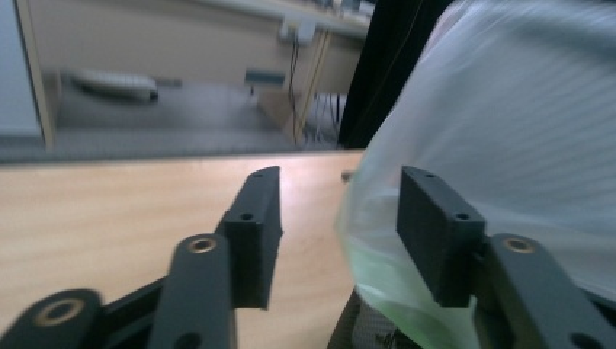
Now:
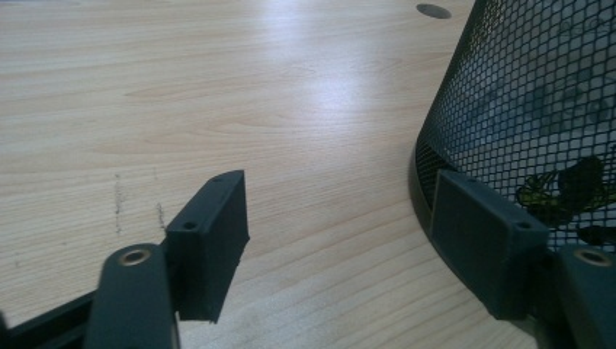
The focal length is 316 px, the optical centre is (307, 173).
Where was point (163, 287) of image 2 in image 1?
on the gripper
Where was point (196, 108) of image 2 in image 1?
hidden
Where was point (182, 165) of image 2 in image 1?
out of view
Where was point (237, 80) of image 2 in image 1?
hidden
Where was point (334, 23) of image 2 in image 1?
hidden
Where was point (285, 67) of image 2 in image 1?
hidden
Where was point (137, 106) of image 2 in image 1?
hidden
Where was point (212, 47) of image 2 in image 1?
[159, 228]
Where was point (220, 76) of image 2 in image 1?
[162, 265]
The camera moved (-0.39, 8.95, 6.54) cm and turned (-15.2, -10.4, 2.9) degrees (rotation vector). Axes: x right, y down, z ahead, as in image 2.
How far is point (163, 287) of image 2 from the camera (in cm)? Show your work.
Same point in image 1: it moves with the camera, so can't triangulate
Estimated depth ≈ 5.6 cm
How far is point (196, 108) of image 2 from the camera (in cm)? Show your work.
Same point in image 1: hidden, so can't triangulate
Estimated depth ≈ 23.2 cm
